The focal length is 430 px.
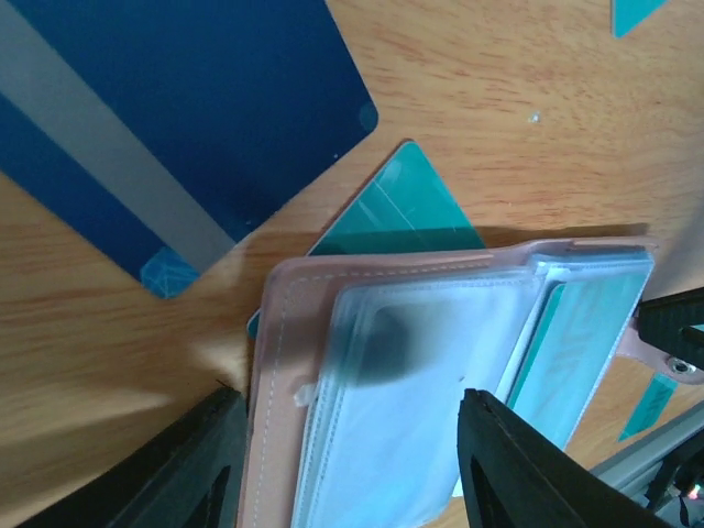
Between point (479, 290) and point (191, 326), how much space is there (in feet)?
0.242

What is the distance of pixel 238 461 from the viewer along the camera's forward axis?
98 mm

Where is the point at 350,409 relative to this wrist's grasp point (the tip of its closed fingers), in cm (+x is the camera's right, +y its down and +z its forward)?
(0.0, 0.5, 1.7)

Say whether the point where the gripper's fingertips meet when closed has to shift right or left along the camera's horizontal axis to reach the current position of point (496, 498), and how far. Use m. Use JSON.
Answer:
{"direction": "right", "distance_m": 0.027}

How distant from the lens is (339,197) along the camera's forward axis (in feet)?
0.289

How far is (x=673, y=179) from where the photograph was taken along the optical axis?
16.1 centimetres

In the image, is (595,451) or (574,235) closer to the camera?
(574,235)

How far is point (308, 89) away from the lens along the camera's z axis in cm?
7.5

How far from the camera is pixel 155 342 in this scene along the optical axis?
8.1 cm

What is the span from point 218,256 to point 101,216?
20 millimetres

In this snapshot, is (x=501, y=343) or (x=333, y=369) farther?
(x=501, y=343)

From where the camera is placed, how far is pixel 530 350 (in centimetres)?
14.8

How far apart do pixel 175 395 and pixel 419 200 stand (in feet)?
0.221

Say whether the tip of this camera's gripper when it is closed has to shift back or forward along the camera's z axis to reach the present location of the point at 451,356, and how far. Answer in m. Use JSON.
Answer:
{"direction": "forward", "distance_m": 0.028}

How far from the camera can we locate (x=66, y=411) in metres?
0.077

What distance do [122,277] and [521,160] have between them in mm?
97

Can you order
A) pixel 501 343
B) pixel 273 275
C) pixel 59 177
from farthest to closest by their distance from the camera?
pixel 501 343, pixel 273 275, pixel 59 177

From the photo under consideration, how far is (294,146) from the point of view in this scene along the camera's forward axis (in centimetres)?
7.8

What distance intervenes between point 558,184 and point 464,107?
1.87 inches

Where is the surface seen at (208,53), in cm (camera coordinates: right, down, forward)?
(-2.1, -3.2, 6.5)

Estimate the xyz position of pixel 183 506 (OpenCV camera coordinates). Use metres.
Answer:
(-0.027, 0.040, 0.070)

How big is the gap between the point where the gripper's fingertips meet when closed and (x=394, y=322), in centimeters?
2.4

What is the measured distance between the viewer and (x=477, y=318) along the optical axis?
122 mm

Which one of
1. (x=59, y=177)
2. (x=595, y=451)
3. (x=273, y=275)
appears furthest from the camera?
(x=595, y=451)

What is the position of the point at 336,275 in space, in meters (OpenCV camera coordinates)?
(-0.003, 0.003, 0.093)

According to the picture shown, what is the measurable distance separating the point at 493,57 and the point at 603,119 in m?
0.051

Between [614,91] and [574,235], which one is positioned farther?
[574,235]
